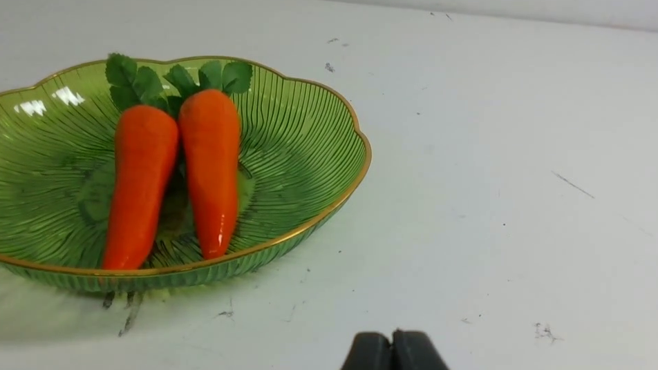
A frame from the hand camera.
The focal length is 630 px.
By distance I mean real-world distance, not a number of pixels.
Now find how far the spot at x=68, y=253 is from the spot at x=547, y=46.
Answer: 51.2 cm.
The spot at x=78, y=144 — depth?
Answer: 44.0 cm.
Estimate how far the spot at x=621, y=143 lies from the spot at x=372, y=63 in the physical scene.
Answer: 23.9 cm.
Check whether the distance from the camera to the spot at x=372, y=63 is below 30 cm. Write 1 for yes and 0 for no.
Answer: 0
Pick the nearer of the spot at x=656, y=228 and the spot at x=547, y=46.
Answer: The spot at x=656, y=228.
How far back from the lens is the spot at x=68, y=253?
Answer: 36.2 cm.
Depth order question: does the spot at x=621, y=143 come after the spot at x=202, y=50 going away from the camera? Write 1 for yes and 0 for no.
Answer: 0
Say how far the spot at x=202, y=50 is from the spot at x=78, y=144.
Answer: 21.7 cm.
